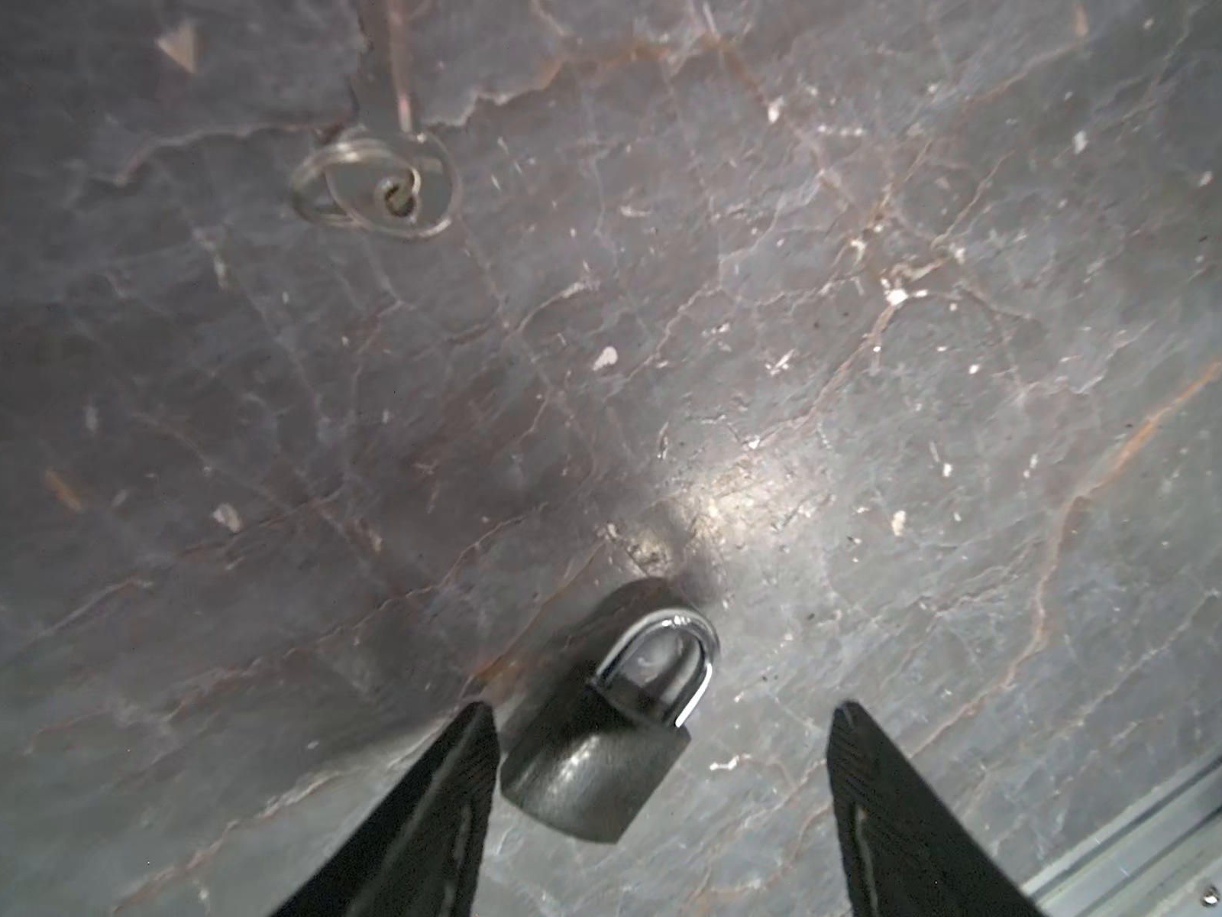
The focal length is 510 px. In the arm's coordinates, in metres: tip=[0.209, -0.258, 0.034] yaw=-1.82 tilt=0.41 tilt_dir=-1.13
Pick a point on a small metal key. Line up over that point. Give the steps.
Small metal key: at (387, 170)
Spot straight below the gripper: (623, 667)
Gap right in the picture ≈ -0.038 m
Gap up in the picture ≈ 0.093 m
Picture right, in the arm's axes = (cos(yaw), sin(yaw)) = (cos(-1.82), sin(-1.82)) = (-0.247, -0.969)
Picture up, in the arm's axes = (-sin(yaw), cos(yaw)) = (0.969, -0.247)
Move = gap right × picture right + gap up × picture up = -0.038 × (-0.247, -0.969) + 0.093 × (0.969, -0.247) = (0.100, 0.014) m
New position = tip + move = (0.209, -0.258) + (0.100, 0.014) = (0.309, -0.244) m
Distance to move = √(0.100² + 0.014²) = 0.101 m
Lined up before moving (within 0.02 m)? 0.101 ≥ 0.02, so no
